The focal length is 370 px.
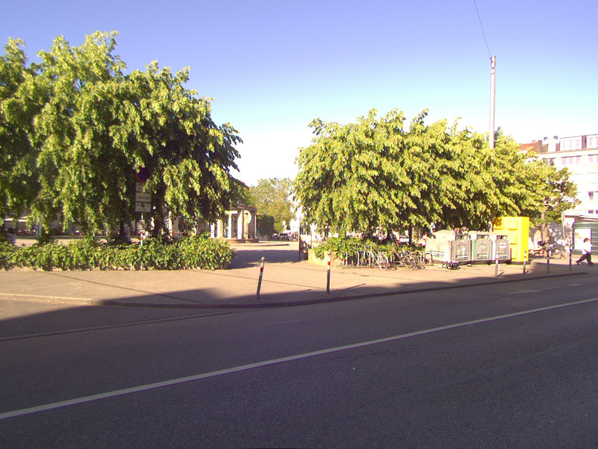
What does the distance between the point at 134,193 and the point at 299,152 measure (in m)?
7.70

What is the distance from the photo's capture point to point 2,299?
25.4 ft

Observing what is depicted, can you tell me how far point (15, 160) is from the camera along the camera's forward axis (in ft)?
36.3

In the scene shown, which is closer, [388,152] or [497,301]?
[497,301]

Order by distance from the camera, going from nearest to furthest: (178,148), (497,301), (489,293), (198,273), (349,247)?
(497,301)
(489,293)
(198,273)
(178,148)
(349,247)

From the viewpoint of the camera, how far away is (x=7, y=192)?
11.0 m

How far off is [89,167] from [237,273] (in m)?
5.86

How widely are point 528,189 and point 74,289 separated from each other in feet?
73.0

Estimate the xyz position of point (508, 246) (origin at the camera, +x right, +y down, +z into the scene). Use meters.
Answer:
(11.12, 1.11, 20.31)

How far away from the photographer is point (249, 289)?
9.68 metres

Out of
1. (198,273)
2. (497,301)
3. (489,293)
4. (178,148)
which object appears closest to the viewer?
(497,301)

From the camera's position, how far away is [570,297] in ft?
30.5

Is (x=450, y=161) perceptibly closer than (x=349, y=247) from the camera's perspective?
No

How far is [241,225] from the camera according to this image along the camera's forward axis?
3468 cm

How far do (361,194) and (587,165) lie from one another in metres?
72.2

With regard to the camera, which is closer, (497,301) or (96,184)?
(497,301)

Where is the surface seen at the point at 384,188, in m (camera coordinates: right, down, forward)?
(3.78, -1.56, 16.64)

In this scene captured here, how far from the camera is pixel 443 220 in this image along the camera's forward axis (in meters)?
20.0

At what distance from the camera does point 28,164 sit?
11.5 metres

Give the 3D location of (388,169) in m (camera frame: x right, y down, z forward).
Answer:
(3.77, -2.24, 15.96)

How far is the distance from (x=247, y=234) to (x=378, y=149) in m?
22.1

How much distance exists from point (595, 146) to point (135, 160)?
81006 mm

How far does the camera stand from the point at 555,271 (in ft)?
52.8
